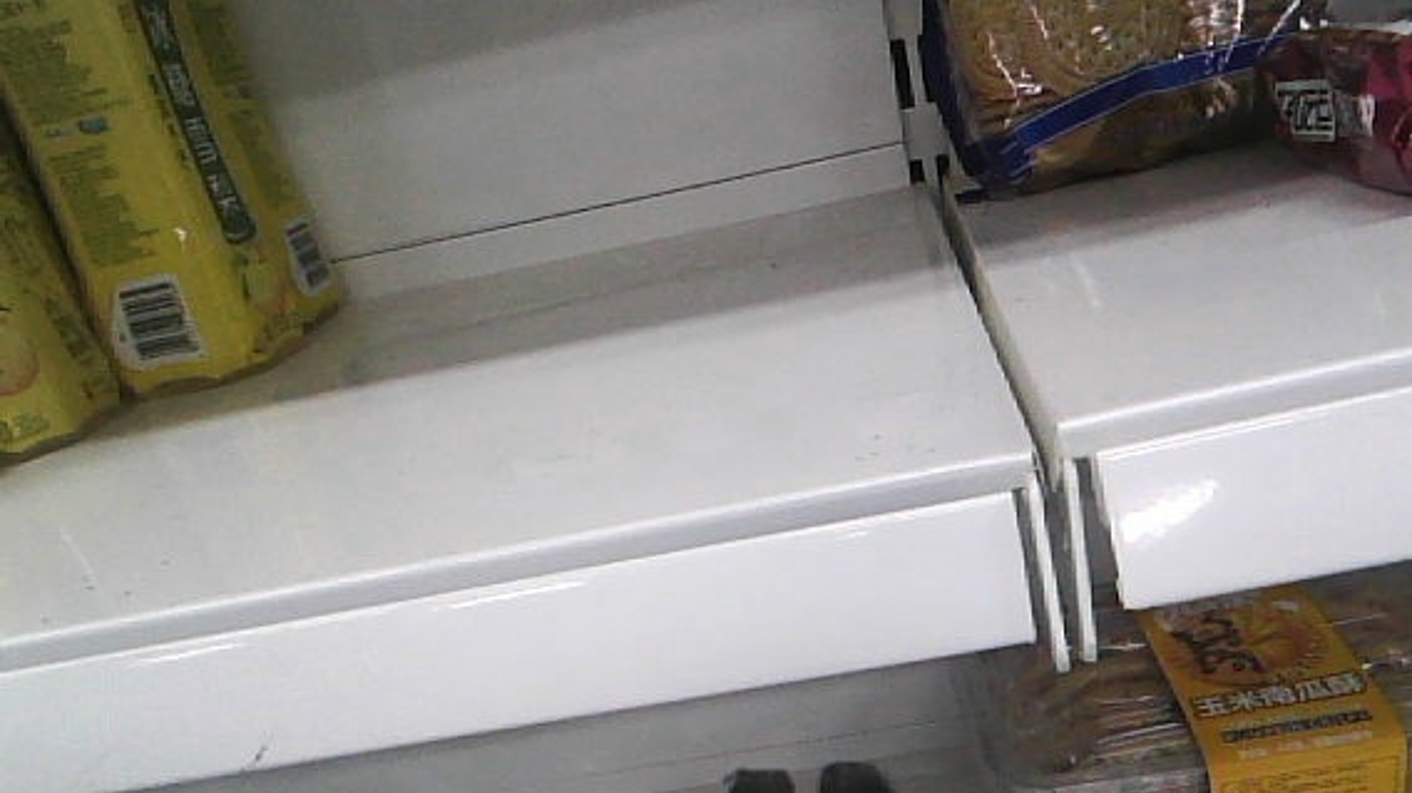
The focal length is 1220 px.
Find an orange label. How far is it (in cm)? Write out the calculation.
Pixel: (1271, 739)
Edge pixels: (1205, 762), (1395, 712)
Size in pixels = √((1395 − 1205)² + (762 − 712)²) = 196 px
Physical size ≈ 7.4 cm
Distance from the camera = focal length × physical size / size in pixels = 1220 × 7.4 / 196 = 46.1 cm
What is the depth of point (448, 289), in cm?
54.8
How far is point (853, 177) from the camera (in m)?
0.544
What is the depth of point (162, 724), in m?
0.250
